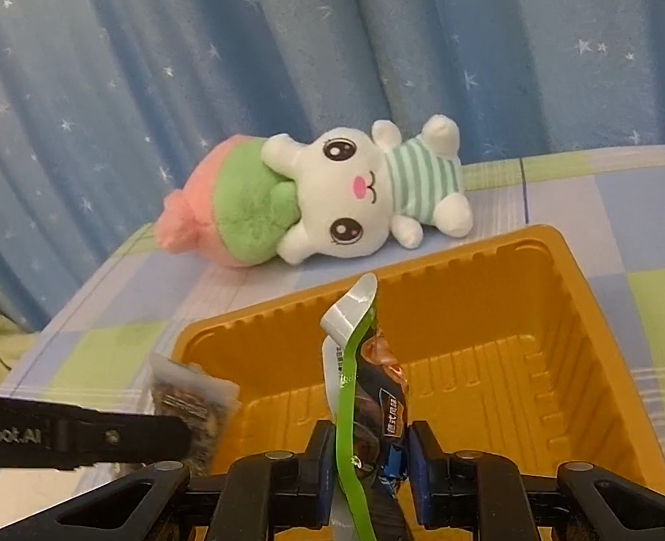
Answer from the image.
Which is the more faraway one, the surface at <567, 137> or the orange plastic tray at <594, 357>? Return JSON. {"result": "surface at <567, 137>"}
closer one? the surface at <197, 208> / the surface at <264, 46>
Return JSON. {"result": "surface at <197, 208>"}
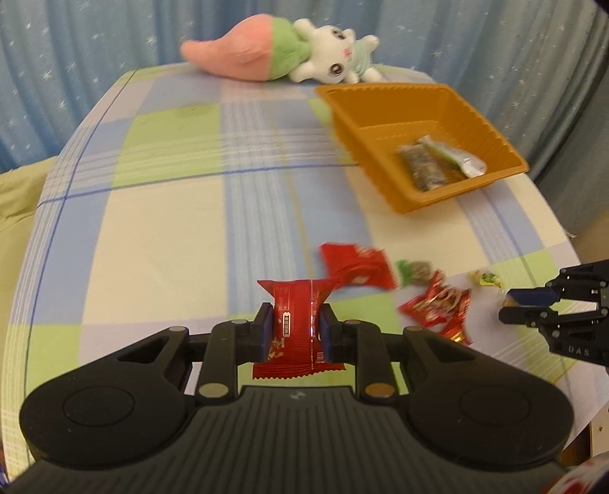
Which is the more faraway one, the pink-and-green plush at <244, 53> or the checked tablecloth at <171, 213>? Return JSON. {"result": "pink-and-green plush"}
closer one? the red snack packet at <295, 323> / the white bunny plush at <335, 57>
Return JSON. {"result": "red snack packet"}
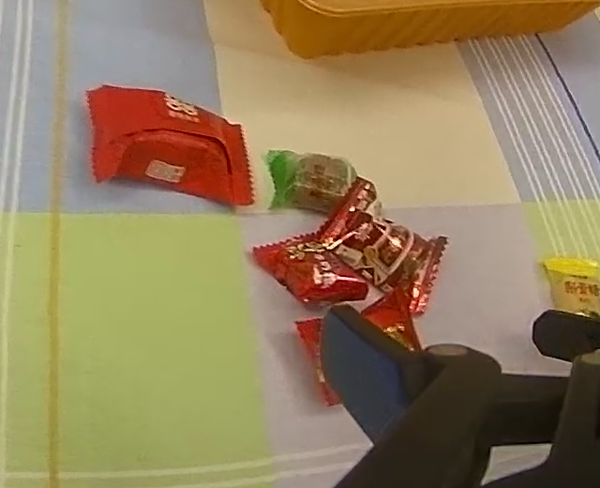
Which is the more faraway one, the surface at <80, 368> or the surface at <262, 120>? Return JSON. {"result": "surface at <262, 120>"}
closer one? the surface at <377, 147> / the surface at <189, 433>
Return JSON. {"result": "surface at <189, 433>"}
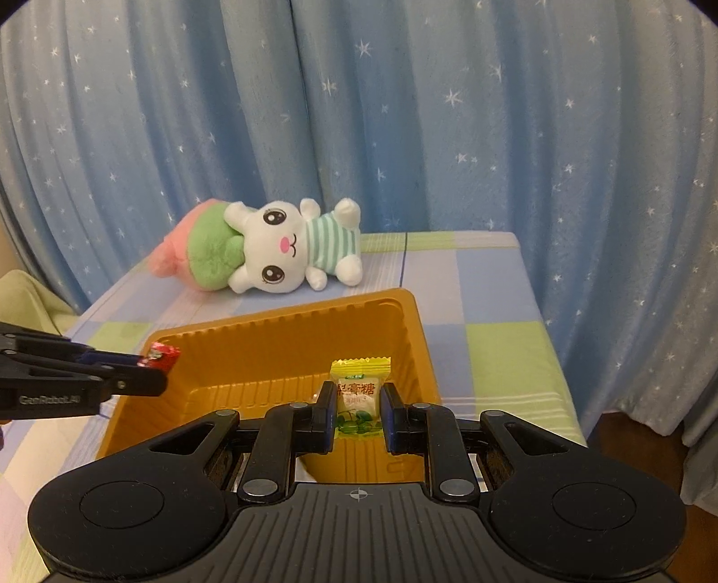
Which is the more faraway one, the orange tray at <287, 328> or the yellow candy at <359, 395>? Return JSON. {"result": "orange tray"}
closer one? the surface at <194, 465> / the surface at <324, 71>
Return JSON. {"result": "surface at <194, 465>"}
